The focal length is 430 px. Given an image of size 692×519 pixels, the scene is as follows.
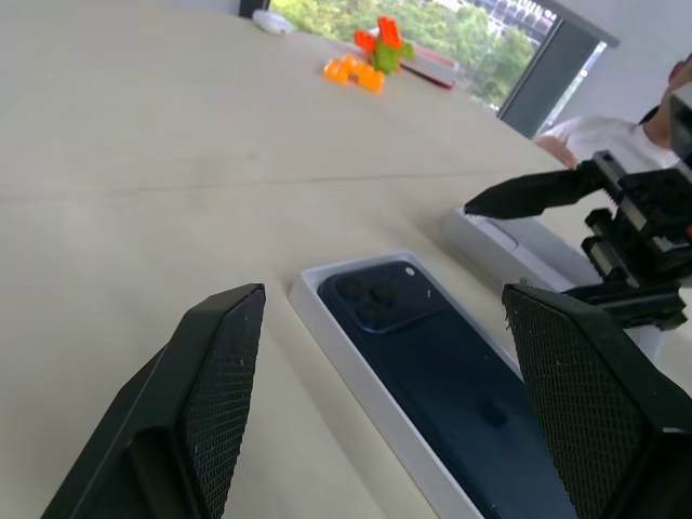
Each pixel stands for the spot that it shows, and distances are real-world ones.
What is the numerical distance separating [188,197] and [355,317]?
0.126 m

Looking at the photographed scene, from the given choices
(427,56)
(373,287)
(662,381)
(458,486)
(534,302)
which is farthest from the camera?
(427,56)

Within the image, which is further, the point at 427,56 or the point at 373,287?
the point at 427,56

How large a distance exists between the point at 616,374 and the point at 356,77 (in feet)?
1.802

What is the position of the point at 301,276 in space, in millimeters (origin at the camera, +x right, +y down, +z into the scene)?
(-24, 7, 213)

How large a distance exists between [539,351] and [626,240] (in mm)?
180

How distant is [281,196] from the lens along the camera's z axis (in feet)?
0.950

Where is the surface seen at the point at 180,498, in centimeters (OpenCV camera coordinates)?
(-2.5, 3.5, 6.2)

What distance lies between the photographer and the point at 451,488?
16.4 centimetres

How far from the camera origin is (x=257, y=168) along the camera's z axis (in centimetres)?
30.6

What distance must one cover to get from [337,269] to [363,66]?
0.392 meters

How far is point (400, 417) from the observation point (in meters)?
0.179

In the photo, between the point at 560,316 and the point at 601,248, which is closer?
the point at 560,316

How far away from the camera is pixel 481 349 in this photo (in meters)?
0.228

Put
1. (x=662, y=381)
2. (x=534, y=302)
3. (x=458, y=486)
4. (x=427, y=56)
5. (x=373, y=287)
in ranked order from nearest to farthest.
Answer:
(x=662, y=381) → (x=534, y=302) → (x=458, y=486) → (x=373, y=287) → (x=427, y=56)

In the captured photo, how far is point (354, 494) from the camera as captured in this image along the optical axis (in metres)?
0.157

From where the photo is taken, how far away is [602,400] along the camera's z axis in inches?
2.58

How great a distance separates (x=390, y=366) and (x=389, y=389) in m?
0.013

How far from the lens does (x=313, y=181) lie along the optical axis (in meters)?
0.321

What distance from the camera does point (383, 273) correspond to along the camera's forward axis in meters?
0.244

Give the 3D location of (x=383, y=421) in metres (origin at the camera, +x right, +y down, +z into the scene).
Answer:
(0.015, 0.068, 0.182)

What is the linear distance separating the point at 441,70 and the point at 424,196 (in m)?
0.436
